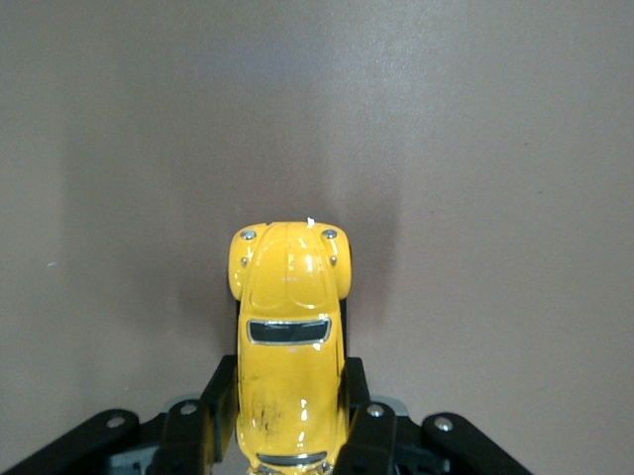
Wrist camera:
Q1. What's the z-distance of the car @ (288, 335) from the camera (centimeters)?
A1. 12.9cm.

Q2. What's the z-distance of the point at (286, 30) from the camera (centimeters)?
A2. 15.7cm.

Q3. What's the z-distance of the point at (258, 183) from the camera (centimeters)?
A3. 16.2cm.

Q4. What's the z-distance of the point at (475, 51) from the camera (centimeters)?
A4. 16.2cm.

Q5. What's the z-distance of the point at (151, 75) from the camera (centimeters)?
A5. 15.6cm.

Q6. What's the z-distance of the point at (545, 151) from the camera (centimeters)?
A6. 16.7cm.

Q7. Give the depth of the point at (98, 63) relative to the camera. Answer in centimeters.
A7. 15.5cm.

